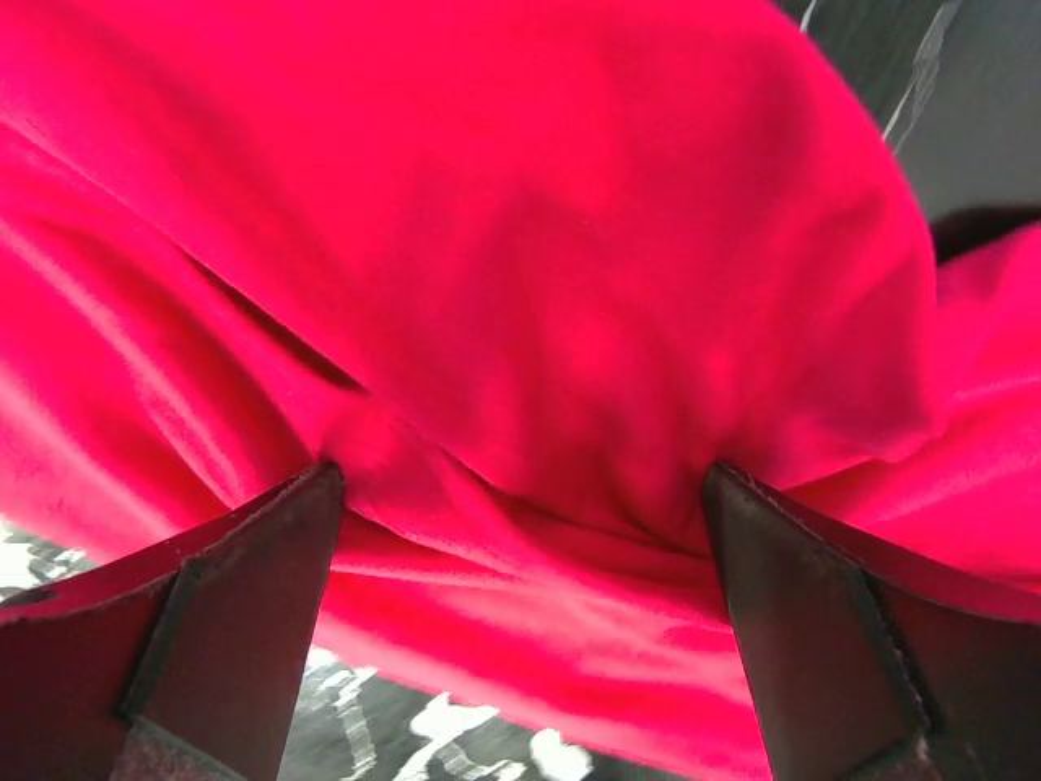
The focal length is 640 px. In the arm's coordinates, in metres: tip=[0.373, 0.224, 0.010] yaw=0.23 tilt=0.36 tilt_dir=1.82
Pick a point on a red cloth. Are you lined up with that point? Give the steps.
Red cloth: at (522, 259)
Spot straight below the gripper: (519, 480)
Offset right in the image ≈ 0.002 m
Offset up in the image ≈ 0.053 m
Image right, in the arm's axes = (cos(yaw), sin(yaw)) = (cos(0.23), sin(0.23)) = (0.974, 0.228)
Image up, in the arm's axes = (-sin(yaw), cos(yaw)) = (-0.228, 0.974)
Move = offset right · image right + offset up · image up = 0.002 · (0.974, 0.228) + 0.053 · (-0.228, 0.974) = (-0.010, 0.052) m
Goal = tip + move = (0.373, 0.224) + (-0.010, 0.052) = (0.363, 0.276) m
Distance to move = √((-0.010)² + 0.052²) = 0.053 m
Lined up (within 0.02 m)? 0.053 ≥ 0.02, so no
